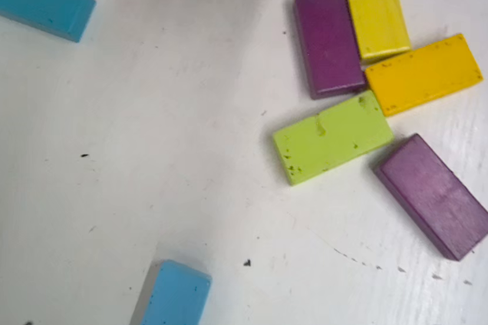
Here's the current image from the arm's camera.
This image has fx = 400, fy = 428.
Operator: Need depth of the magenta block at (417,176) from the camera. Report lengths in centimeters. Answer in a sentence.
Robot: As far as I can tell, the magenta block at (417,176) is 21.4 cm from the camera.
Operator: How wide does the magenta block at (417,176) measure, in centimeters? Tell me briefly.
Robot: The magenta block at (417,176) has a width of 3.2 cm.
